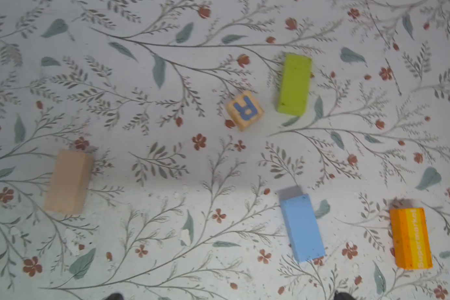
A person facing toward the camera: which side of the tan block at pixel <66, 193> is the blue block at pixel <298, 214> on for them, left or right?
Left
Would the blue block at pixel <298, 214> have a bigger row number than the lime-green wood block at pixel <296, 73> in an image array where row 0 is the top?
Yes
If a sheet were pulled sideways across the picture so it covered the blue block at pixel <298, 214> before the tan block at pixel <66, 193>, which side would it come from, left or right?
Right
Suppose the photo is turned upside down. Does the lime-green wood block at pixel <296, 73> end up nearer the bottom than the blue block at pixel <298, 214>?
Yes
